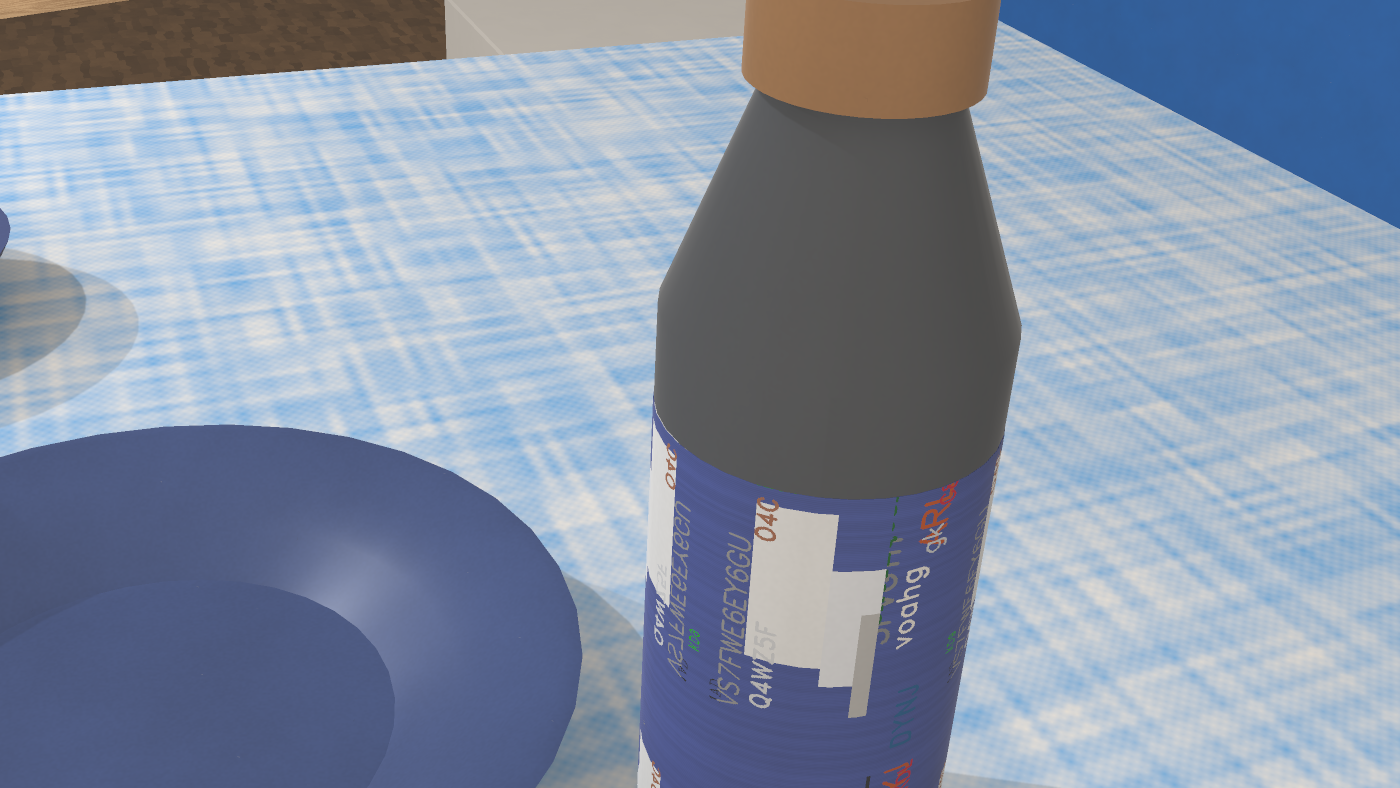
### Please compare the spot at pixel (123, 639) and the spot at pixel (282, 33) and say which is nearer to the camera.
spot at pixel (123, 639)

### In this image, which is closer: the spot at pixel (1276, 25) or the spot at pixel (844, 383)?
spot at pixel (844, 383)

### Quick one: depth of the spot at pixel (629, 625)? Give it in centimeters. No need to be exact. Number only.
30

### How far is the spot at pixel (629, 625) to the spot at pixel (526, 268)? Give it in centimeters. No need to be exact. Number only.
16

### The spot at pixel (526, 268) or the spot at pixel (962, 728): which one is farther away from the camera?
spot at pixel (526, 268)

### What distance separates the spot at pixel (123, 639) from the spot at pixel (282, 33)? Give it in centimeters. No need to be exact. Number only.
356

